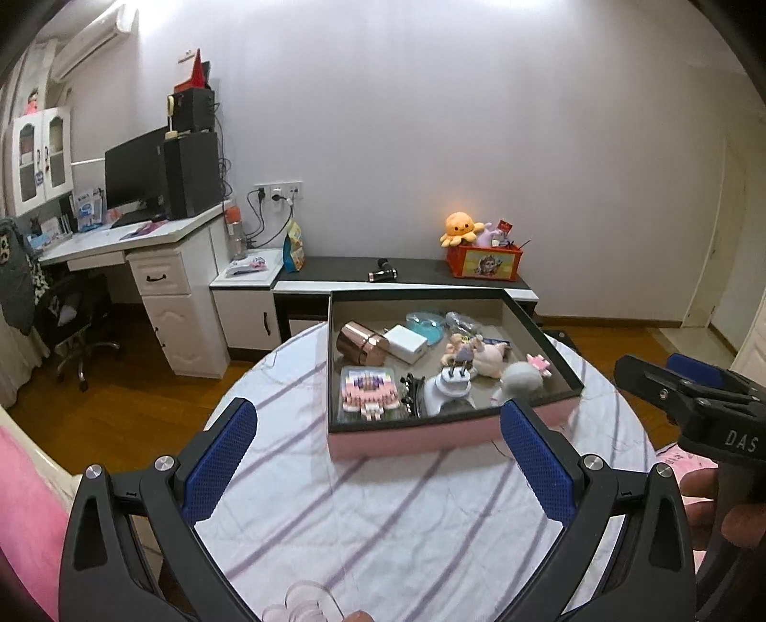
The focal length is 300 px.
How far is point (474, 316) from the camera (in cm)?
46.5
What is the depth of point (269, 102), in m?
1.05
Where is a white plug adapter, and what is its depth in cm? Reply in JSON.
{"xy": [448, 388], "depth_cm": 28.3}
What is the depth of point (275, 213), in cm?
134.0
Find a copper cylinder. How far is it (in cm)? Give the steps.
Location: (362, 342)
Endpoints: (338, 335), (385, 357)
Apparent span = sqrt((385 - 338)**2 + (357 - 335)**2) = 52 px
Actual span ~ 6.5 cm
Depth = focal length * actual span / apparent span = 300 * 6.5 / 52 = 37.5 cm
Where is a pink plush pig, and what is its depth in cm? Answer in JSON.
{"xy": [489, 357], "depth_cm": 34.0}
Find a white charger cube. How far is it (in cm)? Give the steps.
Location: (406, 341)
Endpoints: (385, 333), (423, 354)
Apparent span = sqrt((423 - 385)**2 + (354 - 333)**2) = 43 px
Actual span ~ 5.8 cm
Depth = focal length * actual span / apparent span = 300 * 5.8 / 43 = 40.5 cm
